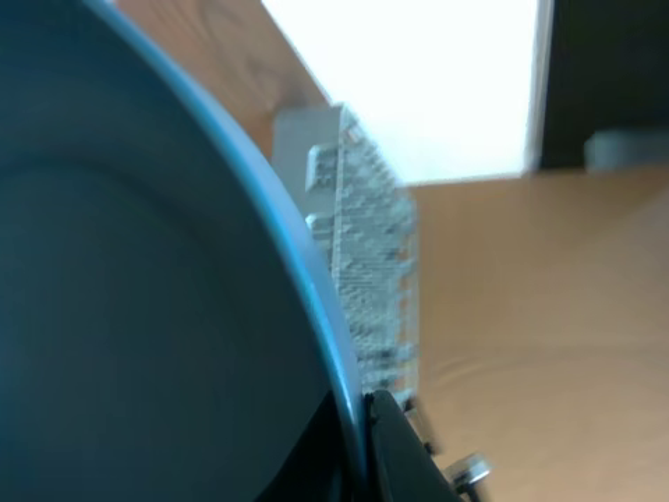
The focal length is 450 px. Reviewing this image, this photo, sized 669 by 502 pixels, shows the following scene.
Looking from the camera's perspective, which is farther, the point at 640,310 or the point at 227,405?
the point at 640,310

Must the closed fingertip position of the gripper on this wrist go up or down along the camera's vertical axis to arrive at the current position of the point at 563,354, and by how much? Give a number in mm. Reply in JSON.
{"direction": "down", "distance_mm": 197}

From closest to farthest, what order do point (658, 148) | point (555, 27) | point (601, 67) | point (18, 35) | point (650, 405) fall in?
1. point (18, 35)
2. point (555, 27)
3. point (601, 67)
4. point (650, 405)
5. point (658, 148)

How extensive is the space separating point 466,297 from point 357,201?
0.518 metres

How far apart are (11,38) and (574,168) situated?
3.861 ft

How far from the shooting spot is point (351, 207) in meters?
0.679

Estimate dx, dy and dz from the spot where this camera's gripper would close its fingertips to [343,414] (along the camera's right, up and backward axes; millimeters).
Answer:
(-2, 8, 24)

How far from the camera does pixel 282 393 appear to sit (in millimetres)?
108

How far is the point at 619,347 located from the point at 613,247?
22.5 cm

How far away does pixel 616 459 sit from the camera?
900 millimetres

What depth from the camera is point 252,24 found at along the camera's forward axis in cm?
58.8

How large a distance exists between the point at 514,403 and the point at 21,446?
1.022 metres

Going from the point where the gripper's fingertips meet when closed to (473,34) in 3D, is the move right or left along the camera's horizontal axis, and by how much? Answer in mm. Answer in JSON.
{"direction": "right", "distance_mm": 202}

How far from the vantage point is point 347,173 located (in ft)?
2.105

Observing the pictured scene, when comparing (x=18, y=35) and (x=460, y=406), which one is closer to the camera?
(x=18, y=35)

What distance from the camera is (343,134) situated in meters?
0.608

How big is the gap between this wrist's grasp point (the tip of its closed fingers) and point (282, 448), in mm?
26

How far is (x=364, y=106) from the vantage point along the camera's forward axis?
2.808ft

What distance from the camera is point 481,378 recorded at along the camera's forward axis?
3.382ft

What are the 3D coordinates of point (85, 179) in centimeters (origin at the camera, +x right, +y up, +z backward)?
(-6.6, 1.9, -12.3)

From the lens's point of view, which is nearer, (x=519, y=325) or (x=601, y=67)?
(x=601, y=67)

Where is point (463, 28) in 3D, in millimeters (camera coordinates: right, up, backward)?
(188, 323, -648)

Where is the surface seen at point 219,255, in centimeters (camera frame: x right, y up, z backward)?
(-2.7, -0.1, -11.0)

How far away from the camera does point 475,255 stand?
3.613 feet

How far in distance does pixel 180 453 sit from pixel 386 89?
77.0 centimetres

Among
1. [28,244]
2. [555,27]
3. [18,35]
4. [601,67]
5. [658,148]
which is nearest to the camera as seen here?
[18,35]

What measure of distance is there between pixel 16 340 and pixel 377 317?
2.364 feet
